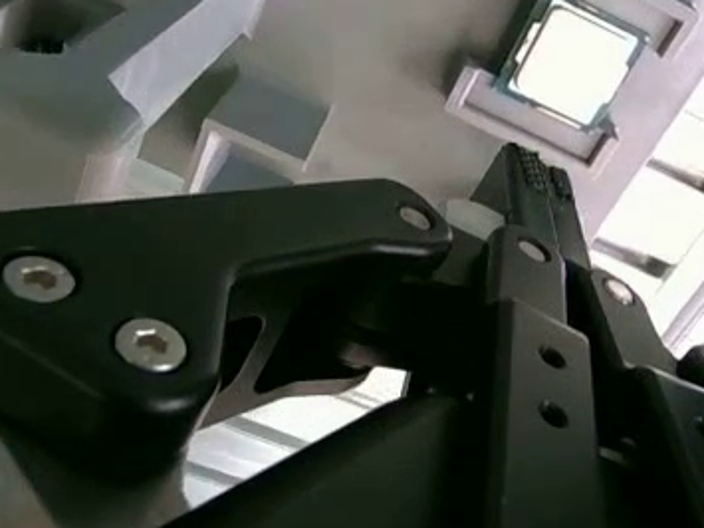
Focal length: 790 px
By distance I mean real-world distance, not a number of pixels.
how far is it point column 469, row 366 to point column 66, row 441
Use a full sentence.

The segment joining point column 469, row 366 and point column 66, row 441 has a length of 4.9 centimeters.

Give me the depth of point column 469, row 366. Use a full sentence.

The camera is separated from point column 469, row 366 by 10.2 centimeters.

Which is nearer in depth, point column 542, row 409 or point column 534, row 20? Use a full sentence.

Between point column 542, row 409 and point column 534, row 20, the one that comes first in depth is point column 542, row 409.

